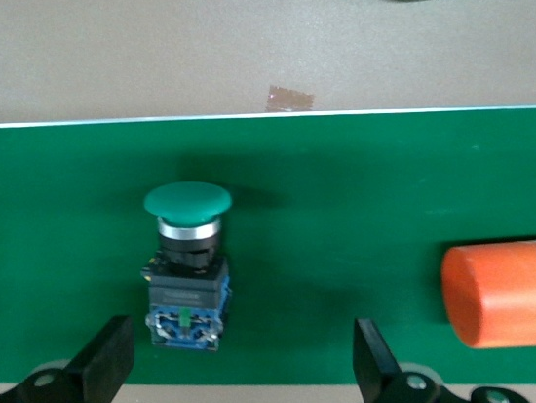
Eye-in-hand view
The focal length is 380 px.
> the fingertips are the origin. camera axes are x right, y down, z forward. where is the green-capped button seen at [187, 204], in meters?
-0.028, -0.053, 0.011
